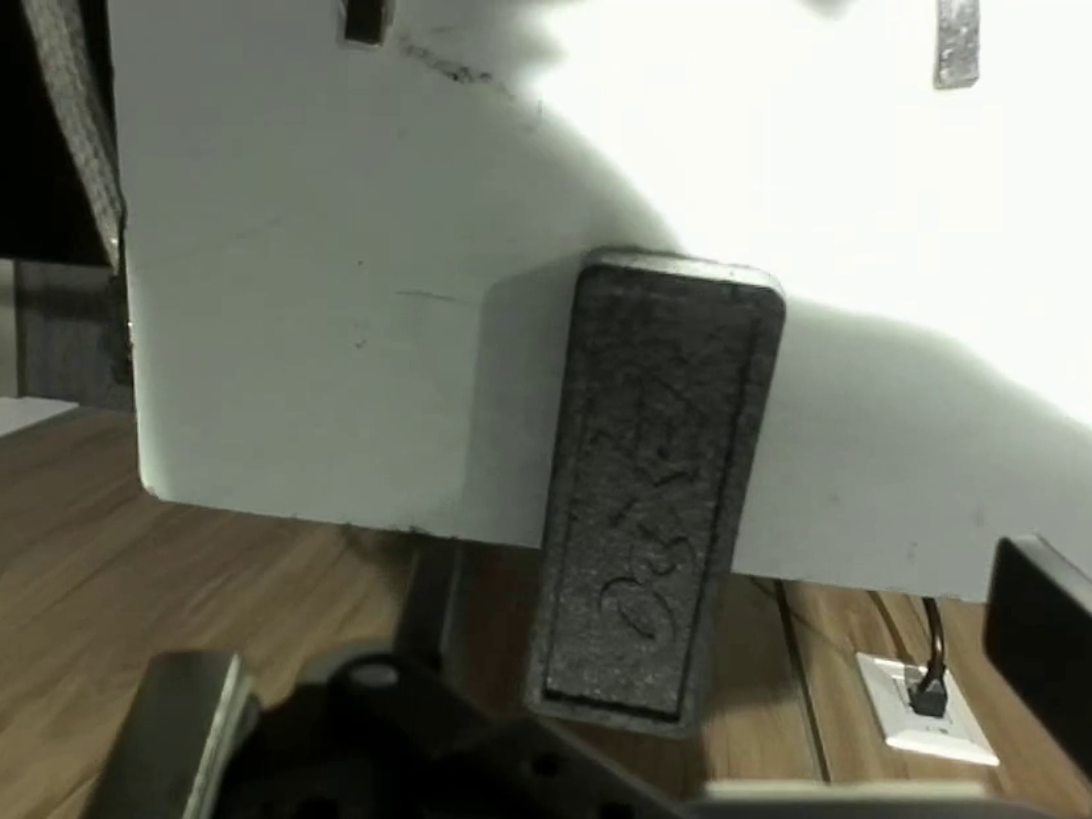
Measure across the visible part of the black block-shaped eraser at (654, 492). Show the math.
Real size ≈ 4.7 cm
Endpoints: (552, 474), (741, 509)
Apparent size = √((741 - 552)² + (509 - 474)²) = 192 px
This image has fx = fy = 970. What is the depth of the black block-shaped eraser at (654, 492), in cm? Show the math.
Distance = focal length · real size / apparent size = 970 · 4.7 / 192 = 23.7 cm
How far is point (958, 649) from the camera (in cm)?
94.6
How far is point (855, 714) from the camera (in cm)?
79.8
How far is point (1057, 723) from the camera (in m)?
0.14
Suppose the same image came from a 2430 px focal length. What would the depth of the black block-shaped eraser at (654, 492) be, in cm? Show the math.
Distance = focal length · real size / apparent size = 2430 · 4.7 / 192 = 59.5 cm
